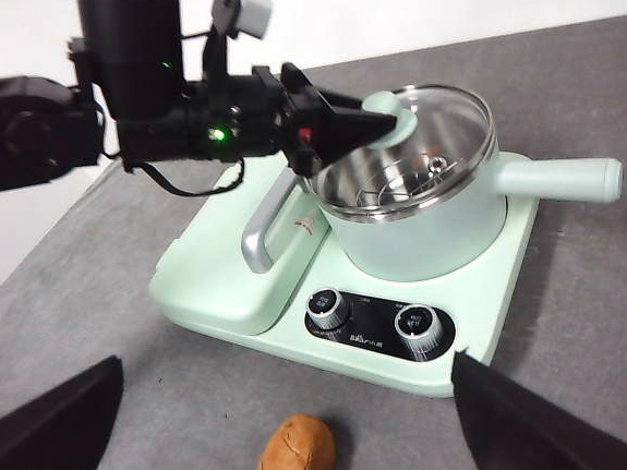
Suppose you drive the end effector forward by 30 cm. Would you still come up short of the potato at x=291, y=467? no
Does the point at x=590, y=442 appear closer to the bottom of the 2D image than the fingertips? yes
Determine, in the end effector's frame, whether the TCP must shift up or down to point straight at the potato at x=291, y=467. down
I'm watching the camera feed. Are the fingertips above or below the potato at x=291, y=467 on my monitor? above
